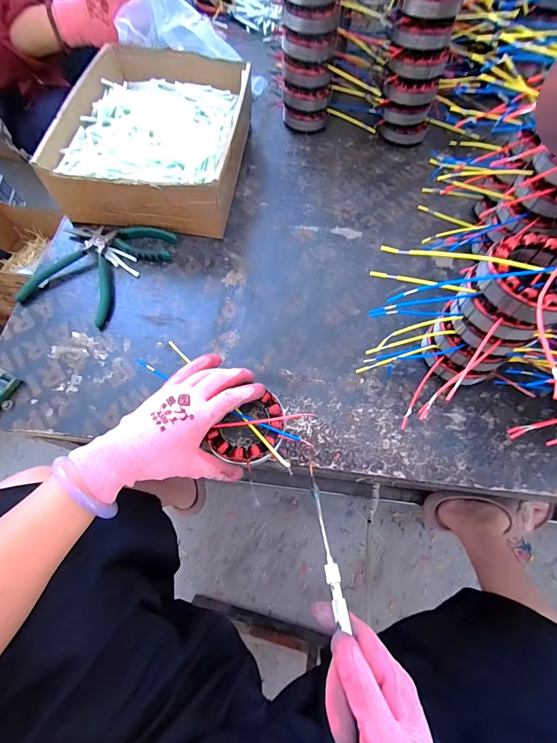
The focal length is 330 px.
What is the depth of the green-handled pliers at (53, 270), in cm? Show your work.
Edges: (15, 299), (113, 299)
True span parallel to the image plane ≈ 13.3 cm
Span in pixels = 113 - 15 = 98 px
Distance from the camera = focal length * true span / span in pixels = 330 * 13.3 / 98 = 44.8 cm
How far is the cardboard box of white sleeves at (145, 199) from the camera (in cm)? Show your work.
Edges: (48, 129), (244, 155)
True span parallel to the image plane ≈ 31.6 cm
Span in pixels = sqrt((244 - 48)^2 + (155 - 129)^2) = 198 px
Distance from the camera = focal length * true span / span in pixels = 330 * 31.6 / 198 = 52.7 cm
